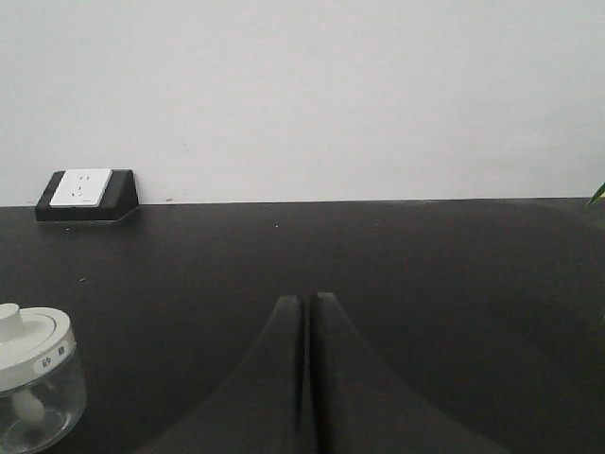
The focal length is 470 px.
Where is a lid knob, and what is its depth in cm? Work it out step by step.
Location: (11, 323)
Endpoints: (11, 304), (11, 339)
Apparent size = 339 − 304 = 35 px
Actual size ≈ 2.4 cm
Distance from the camera = focal length × actual size / apparent size = 470 × 2.4 / 35 = 32.2 cm
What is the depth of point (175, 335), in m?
0.473
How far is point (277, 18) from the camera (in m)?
0.757
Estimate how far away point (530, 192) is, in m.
0.847
